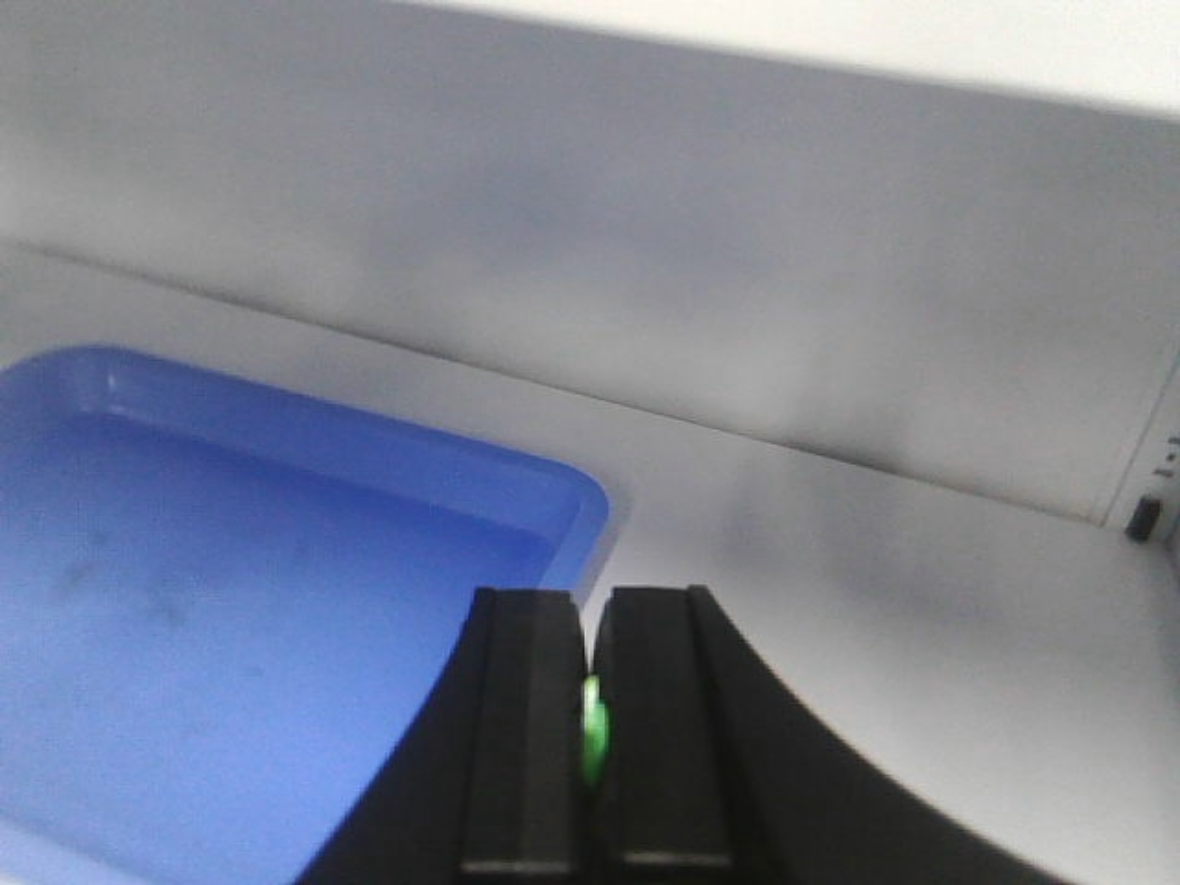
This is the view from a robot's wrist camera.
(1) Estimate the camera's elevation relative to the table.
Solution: 28.7 cm
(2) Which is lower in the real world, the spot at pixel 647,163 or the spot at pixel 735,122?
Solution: the spot at pixel 647,163
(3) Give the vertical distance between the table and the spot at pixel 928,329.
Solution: 8.7 cm
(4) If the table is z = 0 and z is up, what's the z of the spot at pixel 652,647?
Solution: 21.0 cm
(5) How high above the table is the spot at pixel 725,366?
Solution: 3.7 cm
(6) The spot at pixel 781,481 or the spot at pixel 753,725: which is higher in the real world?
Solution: the spot at pixel 753,725
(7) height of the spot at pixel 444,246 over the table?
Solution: 7.2 cm
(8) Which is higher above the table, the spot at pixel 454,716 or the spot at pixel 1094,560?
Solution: the spot at pixel 454,716
